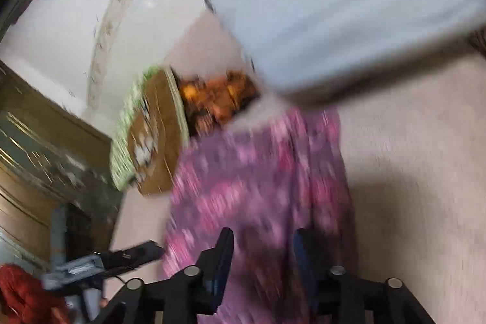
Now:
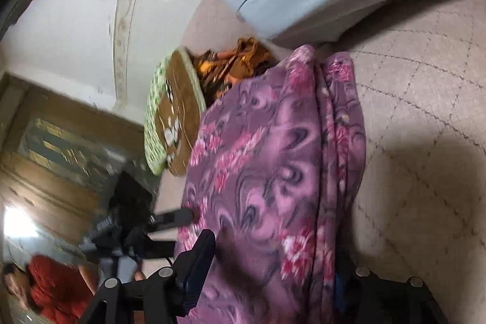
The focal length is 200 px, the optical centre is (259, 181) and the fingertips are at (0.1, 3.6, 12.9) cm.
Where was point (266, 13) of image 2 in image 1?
[276, 70]
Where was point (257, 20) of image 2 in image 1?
[269, 73]
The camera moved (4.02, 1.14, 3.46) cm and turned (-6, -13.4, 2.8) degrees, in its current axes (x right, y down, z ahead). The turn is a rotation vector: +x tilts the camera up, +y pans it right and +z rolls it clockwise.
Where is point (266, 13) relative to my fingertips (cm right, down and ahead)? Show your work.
Same point in image 1: (276, 70)
Lens distortion: large, but it has little effect on this depth
Corrected for the turn = (276, 70) rotated by (6, 13.4, -2.8) degrees = (321, 32)
Shift in x = 321 − 266 = 55 px
Pixels from centre = 321 − 259 = 62 px
Depth = (focal length × move right − pixels from centre × move ahead) / shift = (200 × 4.02 − 62 × 3.46) / 55 = (804 − 214.52) / 55 = 589.48 / 55 = 10.7 cm
Right of the camera ≈ 0.4 cm
Down from the camera ≈ -12.2 cm
From the fingertips = (right, down, depth) − fingertips = (0.4, -12.2, 10.7) − (0.1, 3.6, 12.9) = (0.3, -15.8, -2.2) cm
Would the fingertips close on that exact spot? no
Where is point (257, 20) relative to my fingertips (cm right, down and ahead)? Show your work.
Same point in image 1: (269, 73)
Lens distortion: large, but it has little effect on this depth
Corrected for the turn = (269, 73) rotated by (6, 13.4, -2.8) degrees = (313, 38)
Shift in x = 313 − 257 = 56 px
Pixels from centre = 313 − 259 = 54 px
Depth = (focal length × move right − pixels from centre × move ahead) / shift = (200 × 4.02 − 54 × 3.46) / 56 = (804 − 186.84) / 56 = 617.16 / 56 = 11.0 cm
Right of the camera ≈ -0.2 cm
Down from the camera ≈ -11.7 cm
From the fingertips = (right, down, depth) − fingertips = (-0.2, -11.7, 11.0) − (0.1, 3.6, 12.9) = (-0.3, -15.3, -1.9) cm
Would the fingertips close on that exact spot? no
